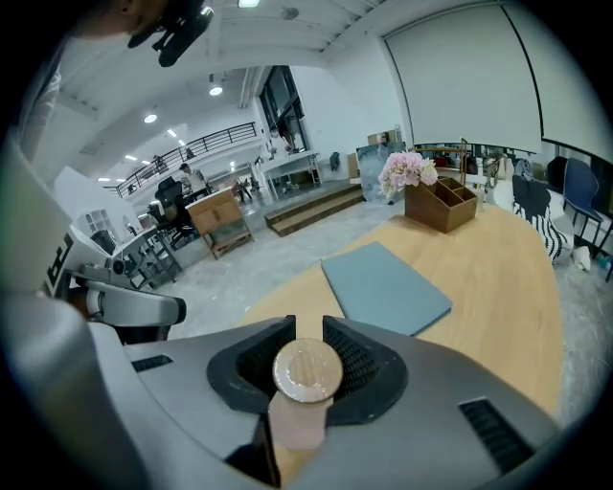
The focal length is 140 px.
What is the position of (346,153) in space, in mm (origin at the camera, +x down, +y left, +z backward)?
(-1872, -718, -2597)

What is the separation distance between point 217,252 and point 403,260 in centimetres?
236.0

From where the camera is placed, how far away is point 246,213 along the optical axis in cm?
229.1

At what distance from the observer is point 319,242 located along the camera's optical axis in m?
1.406

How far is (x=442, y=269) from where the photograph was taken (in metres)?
0.215

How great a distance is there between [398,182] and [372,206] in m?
1.708

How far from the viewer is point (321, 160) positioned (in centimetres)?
307.6

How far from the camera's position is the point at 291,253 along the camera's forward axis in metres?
1.385

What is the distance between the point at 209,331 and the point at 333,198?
230.5 cm

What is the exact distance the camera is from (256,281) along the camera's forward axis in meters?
1.152

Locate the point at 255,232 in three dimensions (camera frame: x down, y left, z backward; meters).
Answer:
(-0.219, 0.897, -2.237)

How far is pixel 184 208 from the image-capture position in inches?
77.65

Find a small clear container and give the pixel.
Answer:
(306, 373)

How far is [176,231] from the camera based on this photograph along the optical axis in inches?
76.34

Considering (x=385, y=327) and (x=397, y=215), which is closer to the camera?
(x=385, y=327)

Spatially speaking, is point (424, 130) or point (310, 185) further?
point (310, 185)

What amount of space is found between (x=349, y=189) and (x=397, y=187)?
2.252 metres

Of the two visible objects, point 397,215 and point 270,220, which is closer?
point 397,215
